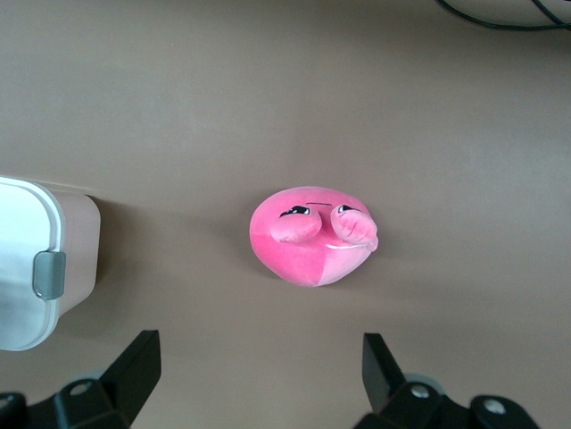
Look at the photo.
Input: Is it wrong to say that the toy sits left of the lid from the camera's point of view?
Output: yes
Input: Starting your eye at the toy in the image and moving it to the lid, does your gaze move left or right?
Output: left
